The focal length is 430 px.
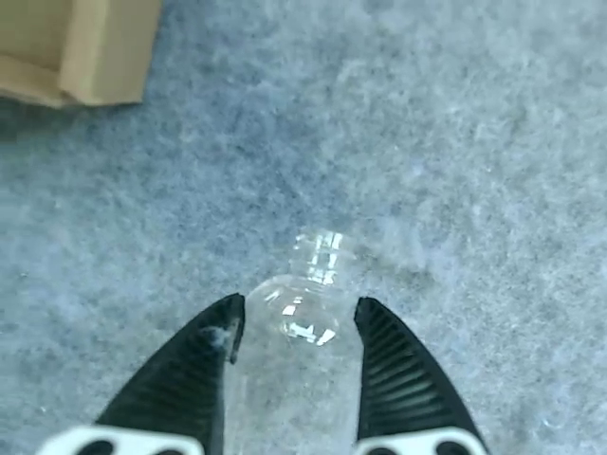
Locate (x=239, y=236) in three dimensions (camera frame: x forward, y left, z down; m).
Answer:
(0.134, 0.024, 0.003)

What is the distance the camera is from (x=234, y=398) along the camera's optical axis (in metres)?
0.152

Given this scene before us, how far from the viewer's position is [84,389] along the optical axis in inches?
5.81

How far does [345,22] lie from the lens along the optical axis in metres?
0.118

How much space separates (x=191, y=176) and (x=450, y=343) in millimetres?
104

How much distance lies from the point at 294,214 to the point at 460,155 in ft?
0.177

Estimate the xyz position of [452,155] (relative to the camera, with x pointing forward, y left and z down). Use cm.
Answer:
(13.1, -4.2, -2.2)

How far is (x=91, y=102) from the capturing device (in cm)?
8.5

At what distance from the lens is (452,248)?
14.0 centimetres

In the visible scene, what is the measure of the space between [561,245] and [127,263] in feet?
0.462

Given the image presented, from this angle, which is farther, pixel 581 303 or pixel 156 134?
pixel 581 303

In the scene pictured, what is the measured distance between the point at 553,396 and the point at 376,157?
113 millimetres

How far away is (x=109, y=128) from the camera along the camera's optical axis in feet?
0.402

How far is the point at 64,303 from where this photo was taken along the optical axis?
0.451 ft

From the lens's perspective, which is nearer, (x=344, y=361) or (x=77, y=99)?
(x=77, y=99)

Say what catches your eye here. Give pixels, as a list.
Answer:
- uncapped clear plastic bottle (313, 275)

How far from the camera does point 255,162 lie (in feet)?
0.419
